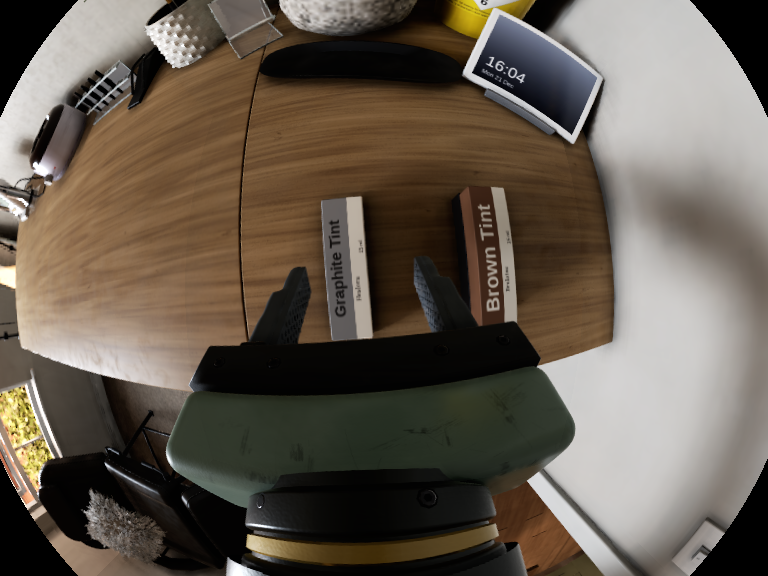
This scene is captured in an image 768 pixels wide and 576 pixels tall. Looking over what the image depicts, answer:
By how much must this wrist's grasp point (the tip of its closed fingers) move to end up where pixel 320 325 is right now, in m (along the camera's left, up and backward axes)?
(0.044, -0.043, -0.063)

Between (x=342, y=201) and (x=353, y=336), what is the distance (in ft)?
0.373

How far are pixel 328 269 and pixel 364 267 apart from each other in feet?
0.097

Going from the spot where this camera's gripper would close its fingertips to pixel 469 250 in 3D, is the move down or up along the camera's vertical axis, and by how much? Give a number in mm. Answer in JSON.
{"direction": "up", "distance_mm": 23}

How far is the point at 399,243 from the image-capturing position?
0.750 feet

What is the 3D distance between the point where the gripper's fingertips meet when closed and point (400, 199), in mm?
103

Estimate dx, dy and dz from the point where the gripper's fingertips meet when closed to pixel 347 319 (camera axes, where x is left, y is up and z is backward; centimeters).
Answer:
(1.5, -3.5, -4.3)

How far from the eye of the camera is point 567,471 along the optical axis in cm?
29.5

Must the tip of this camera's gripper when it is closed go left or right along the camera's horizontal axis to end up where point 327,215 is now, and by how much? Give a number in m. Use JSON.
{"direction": "left", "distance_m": 0.033}

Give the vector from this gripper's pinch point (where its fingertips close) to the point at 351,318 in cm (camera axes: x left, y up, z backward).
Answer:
(1.2, -3.4, -4.3)

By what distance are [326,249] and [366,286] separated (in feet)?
0.148

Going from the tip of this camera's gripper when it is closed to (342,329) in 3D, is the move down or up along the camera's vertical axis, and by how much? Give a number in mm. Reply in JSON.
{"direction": "down", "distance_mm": 43}

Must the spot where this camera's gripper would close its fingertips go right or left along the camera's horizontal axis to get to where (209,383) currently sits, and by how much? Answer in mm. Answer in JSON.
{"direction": "left", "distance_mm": 38}

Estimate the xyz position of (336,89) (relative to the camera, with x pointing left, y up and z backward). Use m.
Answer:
(0.054, 0.224, -0.221)

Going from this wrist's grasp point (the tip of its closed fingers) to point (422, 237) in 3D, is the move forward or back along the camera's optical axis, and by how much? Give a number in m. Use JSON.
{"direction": "forward", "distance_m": 0.066}

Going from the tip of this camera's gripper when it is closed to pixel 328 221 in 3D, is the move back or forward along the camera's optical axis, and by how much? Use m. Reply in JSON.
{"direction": "forward", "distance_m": 0.040}

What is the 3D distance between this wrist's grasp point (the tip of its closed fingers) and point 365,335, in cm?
6.5

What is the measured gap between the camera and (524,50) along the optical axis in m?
0.175

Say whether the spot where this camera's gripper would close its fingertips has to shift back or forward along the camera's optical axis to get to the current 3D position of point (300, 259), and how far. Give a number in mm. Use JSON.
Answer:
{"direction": "forward", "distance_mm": 61}

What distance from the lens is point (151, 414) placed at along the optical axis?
1.052 metres
